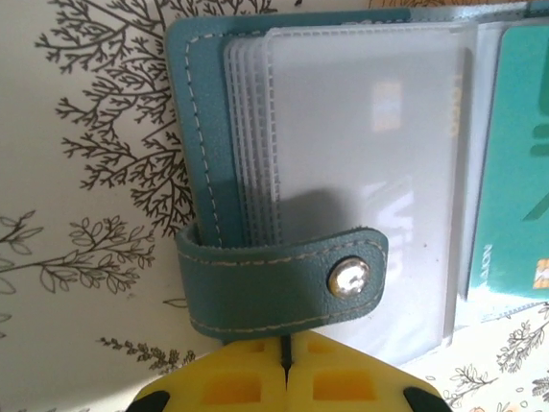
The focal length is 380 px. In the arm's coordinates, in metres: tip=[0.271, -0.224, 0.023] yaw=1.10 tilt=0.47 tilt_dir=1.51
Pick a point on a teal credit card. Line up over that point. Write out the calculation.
Teal credit card: pixel (528, 241)
Going straight down, the gripper lands at: (269, 327)
Offset right in the image ≈ 0.083 m
Offset up in the image ≈ 0.015 m
Image right, in the arm's axes = (cos(yaw), sin(yaw)) = (cos(1.10), sin(1.10)) = (0.454, 0.891)
Image up, in the arm's axes = (-sin(yaw), cos(yaw)) = (-0.891, 0.454)
Move = offset right × image right + offset up × image up = 0.083 × (0.454, 0.891) + 0.015 × (-0.891, 0.454) = (0.024, 0.081) m
Target = tip + move = (0.271, -0.224) + (0.024, 0.081) = (0.295, -0.143) m
Length of the move = √(0.024² + 0.081²) = 0.084 m
Lined up to begin with (within 0.02 m)? 0.084 ≥ 0.02, so no
